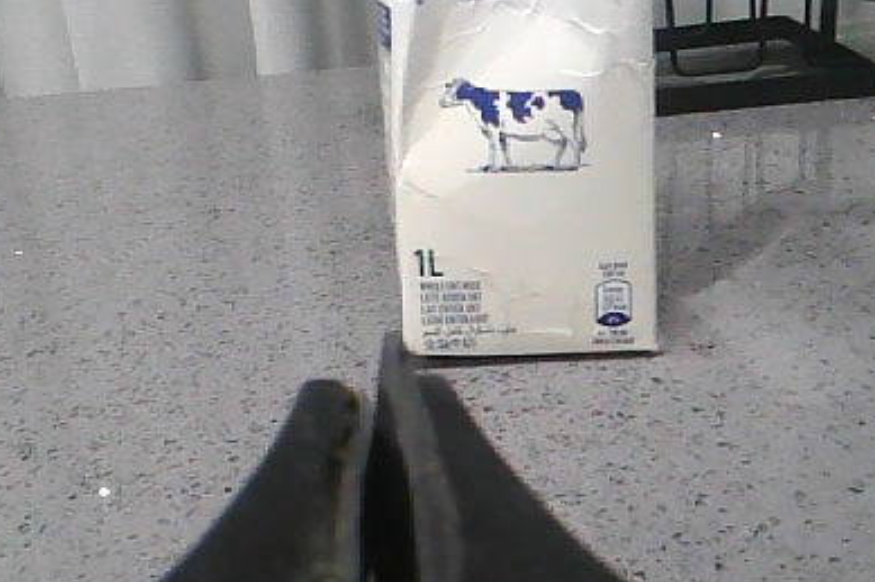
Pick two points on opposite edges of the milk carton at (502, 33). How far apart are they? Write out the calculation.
Physical span ≈ 7.2 cm
Endpoints: (380, 34), (652, 33)
Span in the image = sqrt((652 - 380)^2 + (34 - 33)^2) = 272 px
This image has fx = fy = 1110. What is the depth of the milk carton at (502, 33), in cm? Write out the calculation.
Depth = focal length * physical span / span in the image = 1110 * 7.2 / 272 = 29.4 cm
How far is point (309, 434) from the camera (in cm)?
9.7
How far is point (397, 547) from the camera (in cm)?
9.8
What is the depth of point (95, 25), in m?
0.709
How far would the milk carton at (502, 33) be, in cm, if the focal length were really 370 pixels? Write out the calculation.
Depth = focal length * physical span / span in the image = 370 * 7.2 / 272 = 9.8 cm
